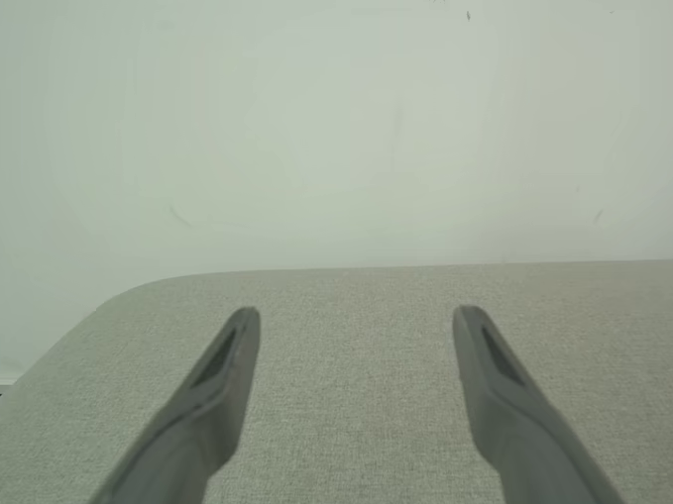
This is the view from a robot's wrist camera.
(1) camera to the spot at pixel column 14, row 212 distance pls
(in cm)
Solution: 77.0 cm
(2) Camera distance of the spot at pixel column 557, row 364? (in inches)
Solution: 13.1 in
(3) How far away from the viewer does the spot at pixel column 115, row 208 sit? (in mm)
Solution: 744 mm
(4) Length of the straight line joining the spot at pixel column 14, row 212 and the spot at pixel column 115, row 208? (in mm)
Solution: 174 mm
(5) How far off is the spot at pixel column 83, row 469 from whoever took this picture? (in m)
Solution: 0.297 m
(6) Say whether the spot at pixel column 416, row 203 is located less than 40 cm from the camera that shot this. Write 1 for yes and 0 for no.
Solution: 0
